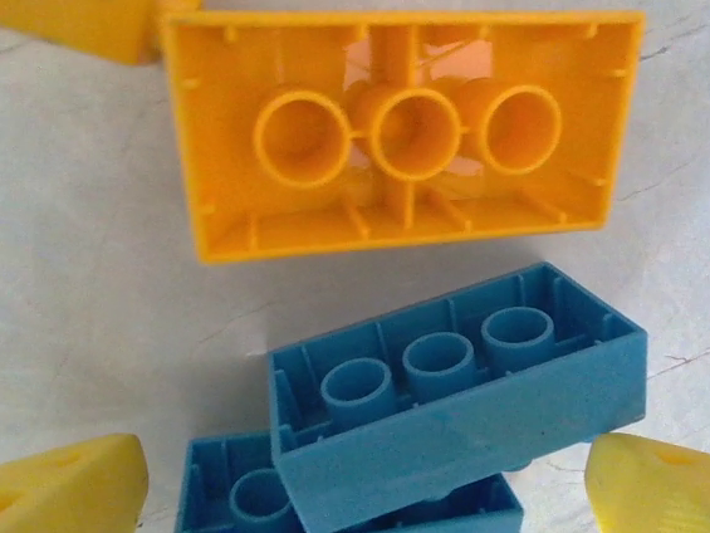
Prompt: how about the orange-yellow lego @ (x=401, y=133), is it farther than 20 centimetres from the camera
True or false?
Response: False.

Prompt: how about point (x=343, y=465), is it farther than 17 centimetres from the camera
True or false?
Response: False.

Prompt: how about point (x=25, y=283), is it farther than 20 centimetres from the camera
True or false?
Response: False.

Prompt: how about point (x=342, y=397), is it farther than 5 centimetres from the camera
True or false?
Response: True.

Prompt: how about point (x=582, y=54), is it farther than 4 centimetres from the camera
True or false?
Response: True.

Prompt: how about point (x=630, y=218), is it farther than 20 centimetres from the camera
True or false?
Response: False.

